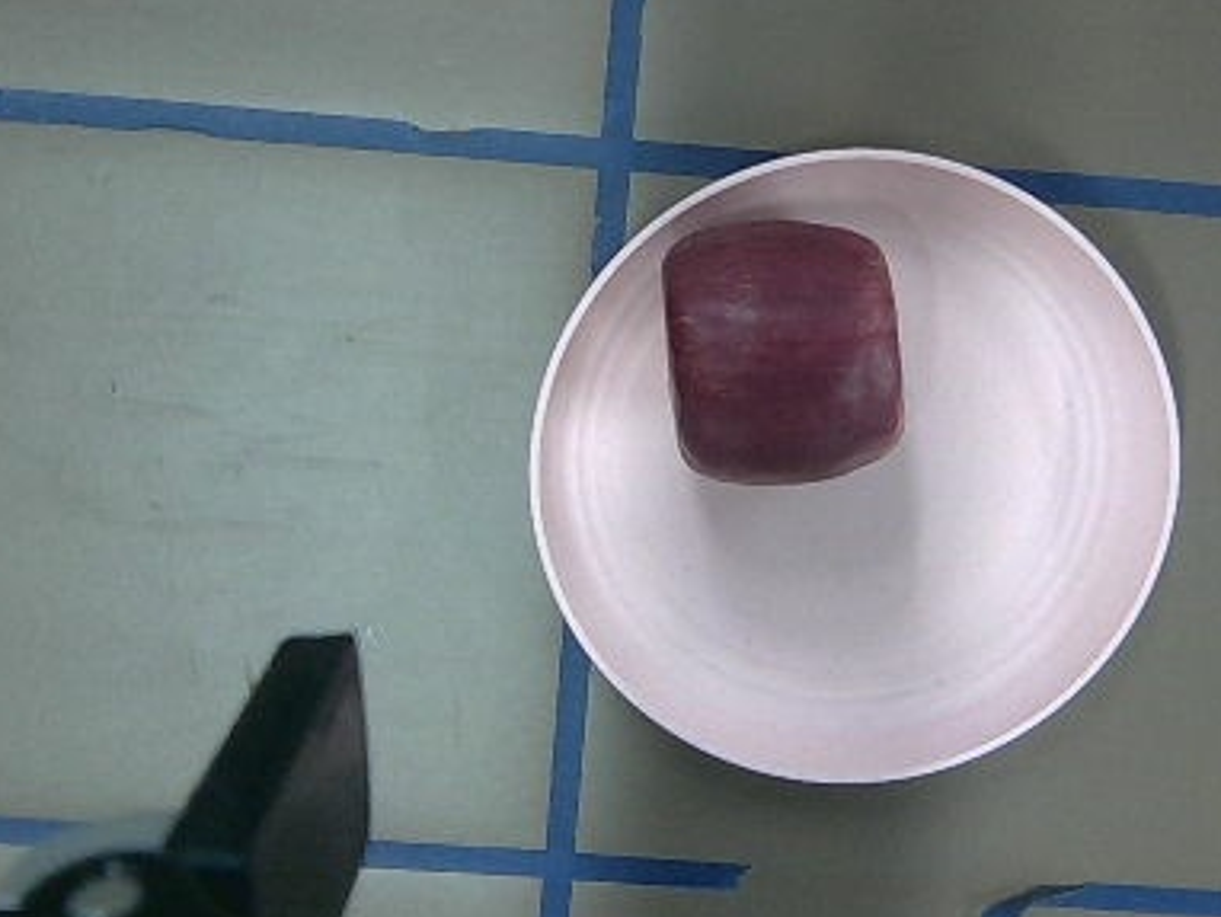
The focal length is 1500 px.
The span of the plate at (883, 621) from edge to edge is 19 cm.
